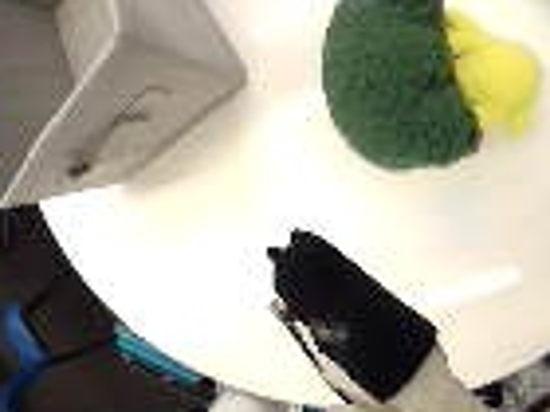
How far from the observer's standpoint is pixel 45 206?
433mm

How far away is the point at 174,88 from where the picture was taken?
0.200 metres

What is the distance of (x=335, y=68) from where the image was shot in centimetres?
16.6

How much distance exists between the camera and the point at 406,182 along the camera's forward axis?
240 millimetres

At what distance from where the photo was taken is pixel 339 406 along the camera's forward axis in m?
0.328

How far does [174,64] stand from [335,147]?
0.499ft

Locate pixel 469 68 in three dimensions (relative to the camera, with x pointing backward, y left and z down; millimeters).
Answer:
(-167, -139, -90)

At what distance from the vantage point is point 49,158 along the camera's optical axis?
7.21 inches

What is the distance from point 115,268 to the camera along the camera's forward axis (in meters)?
0.391

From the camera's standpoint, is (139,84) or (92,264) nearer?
(139,84)

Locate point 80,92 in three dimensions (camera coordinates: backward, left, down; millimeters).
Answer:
(-138, 111, -60)

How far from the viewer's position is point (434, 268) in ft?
0.814

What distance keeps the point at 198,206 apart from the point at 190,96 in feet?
0.426

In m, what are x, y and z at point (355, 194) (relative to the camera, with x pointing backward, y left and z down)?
(-0.258, -0.072, -0.009)

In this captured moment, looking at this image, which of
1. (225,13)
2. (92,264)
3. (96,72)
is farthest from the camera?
(92,264)

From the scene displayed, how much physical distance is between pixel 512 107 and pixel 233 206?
0.852 ft

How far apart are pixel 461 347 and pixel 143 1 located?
39.9 cm

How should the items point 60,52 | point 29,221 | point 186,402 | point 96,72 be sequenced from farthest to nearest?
point 29,221
point 186,402
point 60,52
point 96,72

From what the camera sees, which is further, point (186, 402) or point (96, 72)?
point (186, 402)

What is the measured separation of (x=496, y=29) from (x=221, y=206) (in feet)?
1.017

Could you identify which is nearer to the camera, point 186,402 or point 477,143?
point 477,143

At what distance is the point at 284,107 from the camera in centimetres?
26.1

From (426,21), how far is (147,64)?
17.5 cm
